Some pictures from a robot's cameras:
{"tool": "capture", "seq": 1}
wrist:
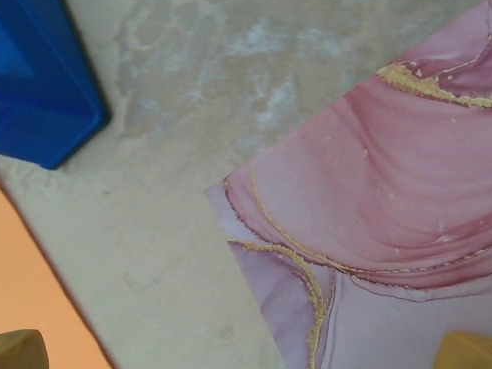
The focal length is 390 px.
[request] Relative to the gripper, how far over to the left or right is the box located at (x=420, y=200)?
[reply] From here, 4.7 centimeters right.
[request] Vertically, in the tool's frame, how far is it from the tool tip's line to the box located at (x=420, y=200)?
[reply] Go 2.8 centimeters up.
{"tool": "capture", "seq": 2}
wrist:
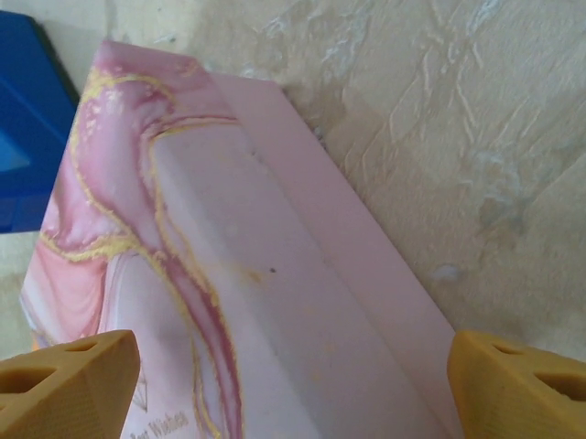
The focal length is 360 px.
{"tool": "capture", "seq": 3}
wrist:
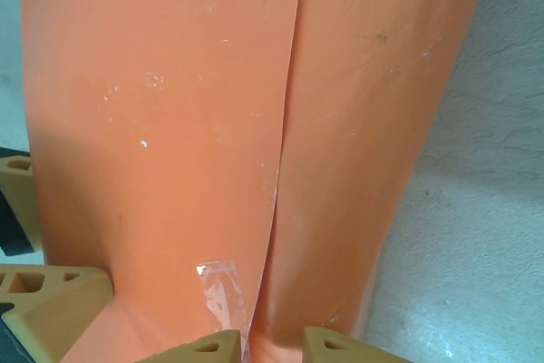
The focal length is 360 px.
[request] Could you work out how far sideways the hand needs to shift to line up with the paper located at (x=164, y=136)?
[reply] That's 3.4 centimeters left.
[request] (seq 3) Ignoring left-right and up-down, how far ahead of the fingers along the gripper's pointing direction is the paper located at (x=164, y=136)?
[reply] 3.9 centimeters more.
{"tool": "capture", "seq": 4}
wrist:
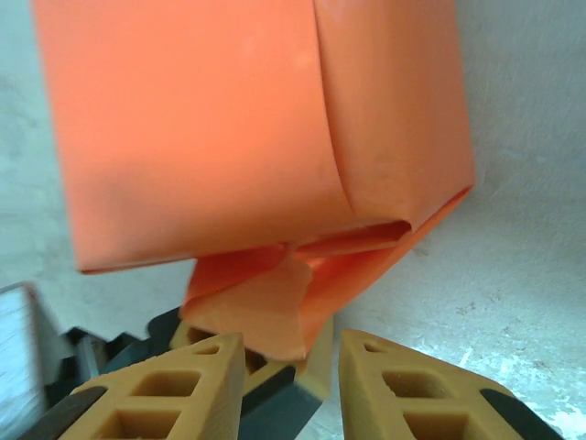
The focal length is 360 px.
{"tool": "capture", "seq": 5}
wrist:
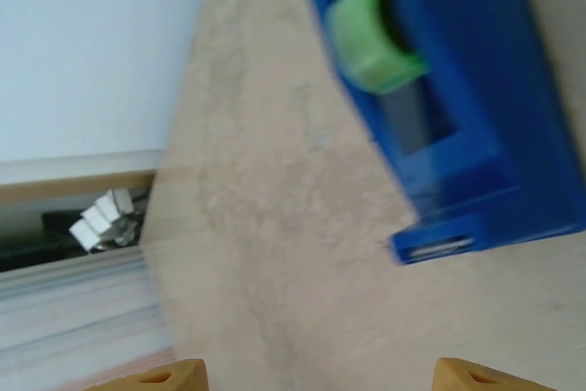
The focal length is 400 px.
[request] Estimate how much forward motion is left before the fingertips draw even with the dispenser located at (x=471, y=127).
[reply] I'd say 7.3 centimeters.
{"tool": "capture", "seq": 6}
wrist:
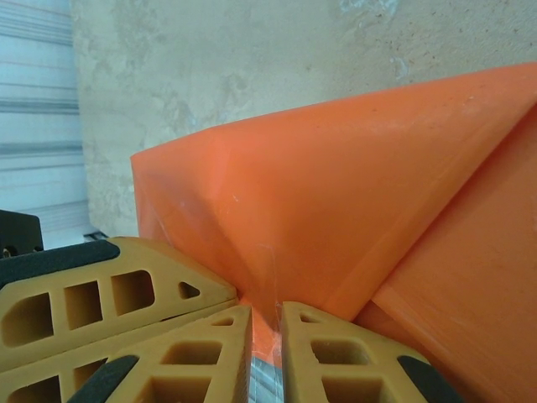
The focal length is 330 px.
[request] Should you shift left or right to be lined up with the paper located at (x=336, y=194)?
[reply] Looks like right.
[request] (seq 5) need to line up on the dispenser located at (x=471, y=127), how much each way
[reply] Adjust 5.3 centimeters right and 4.4 centimeters up.
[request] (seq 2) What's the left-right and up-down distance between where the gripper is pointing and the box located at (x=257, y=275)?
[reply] That's 0.9 centimeters left and 2.1 centimeters up.
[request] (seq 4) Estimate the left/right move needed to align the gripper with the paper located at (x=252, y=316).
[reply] My estimate is 1.5 centimeters left.
